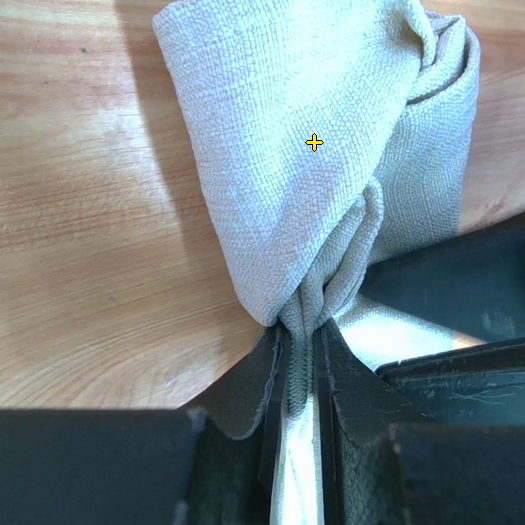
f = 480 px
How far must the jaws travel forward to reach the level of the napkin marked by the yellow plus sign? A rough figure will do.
Around 1 cm
